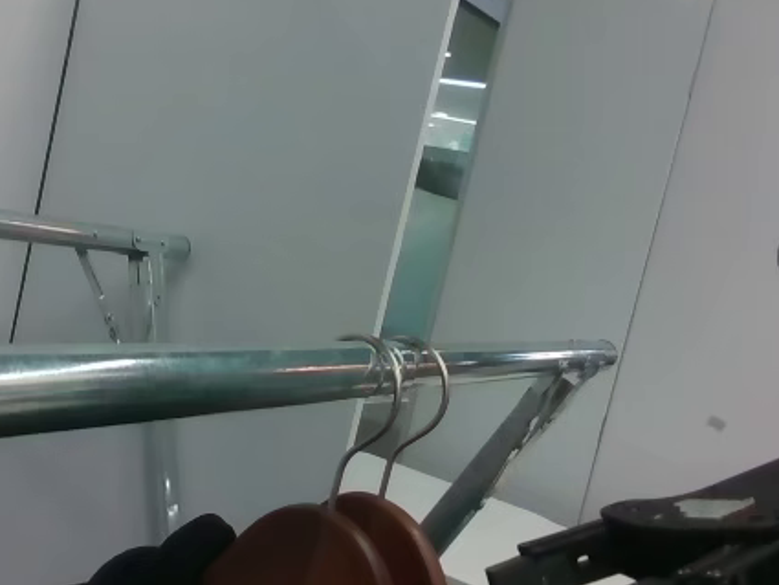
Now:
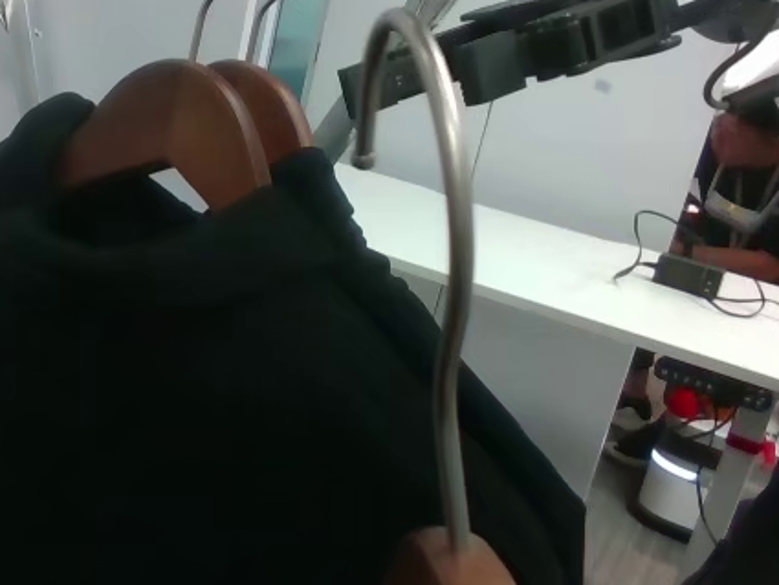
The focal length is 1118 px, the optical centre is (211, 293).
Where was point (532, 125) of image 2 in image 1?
[643, 458]
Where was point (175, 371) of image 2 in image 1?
out of view
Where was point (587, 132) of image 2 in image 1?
[701, 470]
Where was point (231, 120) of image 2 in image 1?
[368, 574]
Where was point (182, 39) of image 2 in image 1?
hidden
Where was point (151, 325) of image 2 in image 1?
out of view
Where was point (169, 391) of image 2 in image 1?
out of view
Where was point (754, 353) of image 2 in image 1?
out of view
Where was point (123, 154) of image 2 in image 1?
out of view
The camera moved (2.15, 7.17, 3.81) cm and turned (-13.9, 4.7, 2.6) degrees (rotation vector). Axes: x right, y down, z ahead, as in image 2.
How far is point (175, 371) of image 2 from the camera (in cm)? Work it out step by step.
In image 1: out of view, so can't triangulate
Estimated depth ≈ 45.0 cm
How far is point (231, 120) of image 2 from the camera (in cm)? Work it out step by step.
In image 1: (368, 574)
Lens distortion: small
With the camera's turn undone = (368, 574) rotated by (13.9, -4.7, -2.6) degrees = (278, 291)
Shift in y = 291 − 120 = 171 px
Pixels from centre = 291 − 293 = -2 px
Depth = (focal length × move down − pixels from centre × move ahead) / shift = (1118 × 7.17 − (-2) × 3.81) / 171 = (8016.06 − (-7.62)) / 171 = 8023.68 / 171 = 46.9 cm
